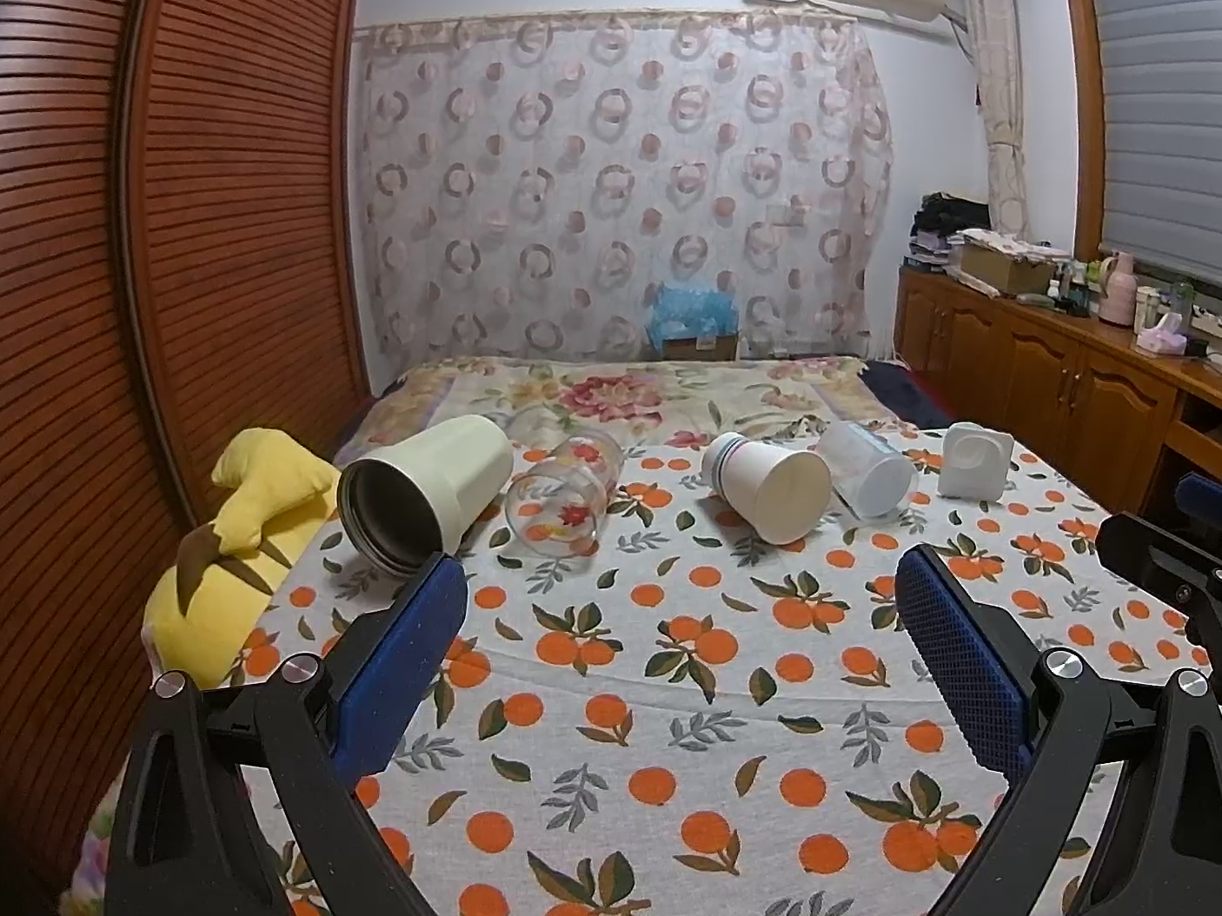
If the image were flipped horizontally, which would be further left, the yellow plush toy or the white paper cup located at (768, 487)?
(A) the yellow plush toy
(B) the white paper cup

B

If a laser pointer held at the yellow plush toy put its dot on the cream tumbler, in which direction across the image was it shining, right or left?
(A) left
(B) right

B

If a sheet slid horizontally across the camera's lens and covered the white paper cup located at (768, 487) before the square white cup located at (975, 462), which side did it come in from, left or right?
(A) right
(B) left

B

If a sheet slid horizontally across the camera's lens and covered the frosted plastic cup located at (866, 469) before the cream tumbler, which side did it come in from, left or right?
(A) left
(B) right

B

